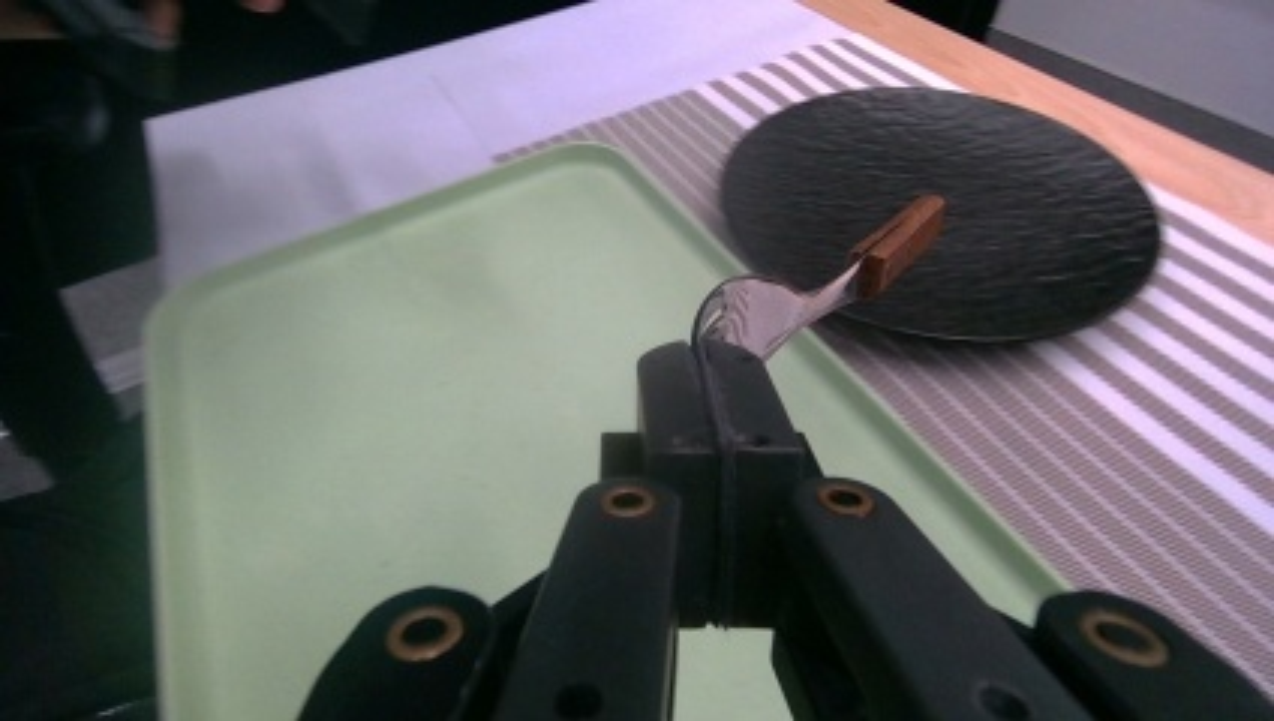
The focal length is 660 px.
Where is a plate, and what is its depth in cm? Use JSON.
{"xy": [1038, 193], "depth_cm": 33.8}
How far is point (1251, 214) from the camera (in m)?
0.356
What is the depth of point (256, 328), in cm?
32.6
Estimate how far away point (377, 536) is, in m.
0.249
